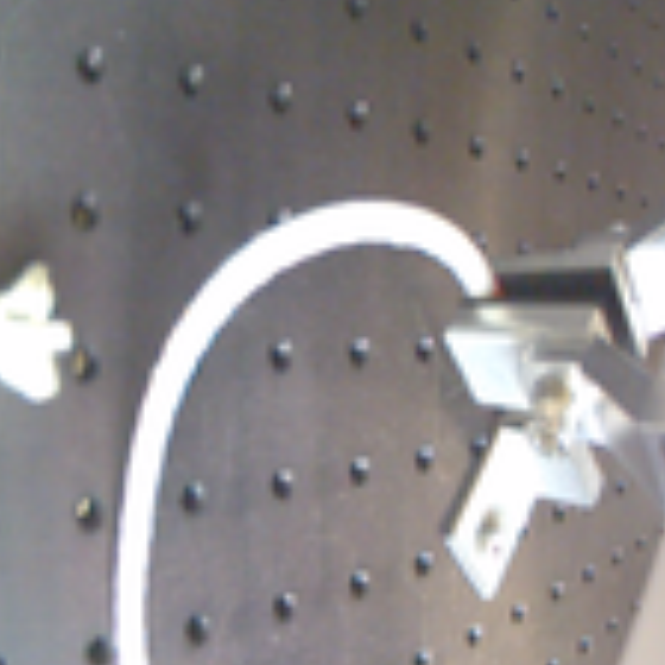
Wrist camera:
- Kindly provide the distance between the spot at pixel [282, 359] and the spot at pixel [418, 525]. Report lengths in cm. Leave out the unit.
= 6.2
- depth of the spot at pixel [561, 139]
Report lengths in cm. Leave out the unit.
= 23.5
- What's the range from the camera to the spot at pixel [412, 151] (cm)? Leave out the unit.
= 18.8
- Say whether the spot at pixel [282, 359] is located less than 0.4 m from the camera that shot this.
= yep
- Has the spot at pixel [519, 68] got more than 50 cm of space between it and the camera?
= nope
